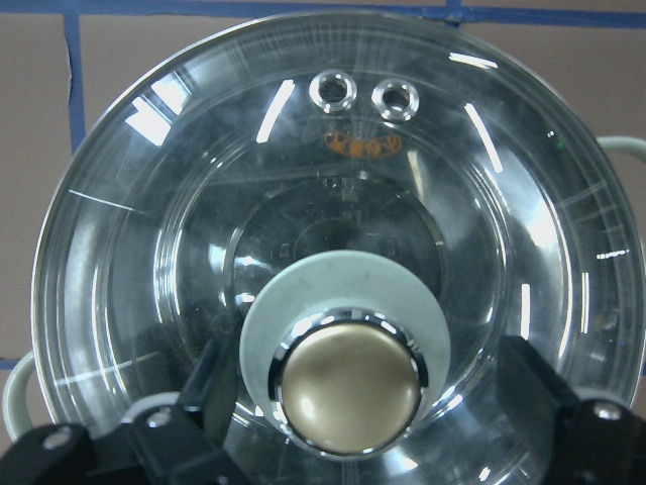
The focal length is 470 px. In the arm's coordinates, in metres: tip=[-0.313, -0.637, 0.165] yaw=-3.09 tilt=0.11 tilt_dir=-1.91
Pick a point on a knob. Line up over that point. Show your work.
Knob: pixel (349, 388)
Where the gripper would land: (365, 355)
Offset right in the image ≈ -0.007 m
Offset up in the image ≈ 0.002 m
Image right, in the arm's axes = (cos(yaw), sin(yaw)) = (cos(-3.09), sin(-3.09)) = (-0.999, -0.052)
Image up, in the arm's axes = (-sin(yaw), cos(yaw)) = (0.052, -0.999)
Move = offset right × image right + offset up × image up = -0.007 × (-0.999, -0.052) + 0.002 × (0.052, -0.999) = (0.007, -0.002) m
Target = tip + move = (-0.313, -0.637) + (0.007, -0.002) = (-0.306, -0.639) m
Length of the move = √(0.007² + (-0.002)²) = 0.007 m
Lined up before moving (within 0.02 m)? 0.007 < 0.02, so yes
